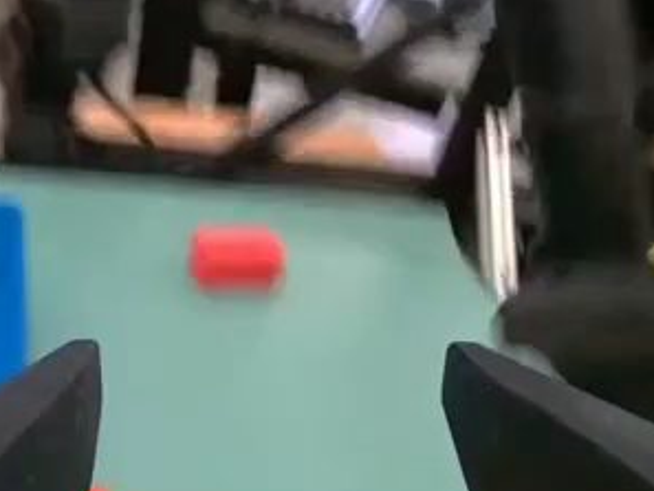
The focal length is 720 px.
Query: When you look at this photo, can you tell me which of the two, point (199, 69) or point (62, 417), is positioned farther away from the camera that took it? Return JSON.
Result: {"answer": "point (199, 69)"}
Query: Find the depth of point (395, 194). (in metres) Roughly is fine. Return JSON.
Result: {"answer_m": 0.67}
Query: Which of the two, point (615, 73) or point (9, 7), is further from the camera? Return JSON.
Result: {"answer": "point (9, 7)"}
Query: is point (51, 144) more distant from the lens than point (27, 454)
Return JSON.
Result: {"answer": true}
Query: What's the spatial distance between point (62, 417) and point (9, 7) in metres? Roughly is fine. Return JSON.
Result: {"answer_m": 0.46}
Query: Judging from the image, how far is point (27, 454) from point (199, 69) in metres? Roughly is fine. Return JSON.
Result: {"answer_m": 0.81}
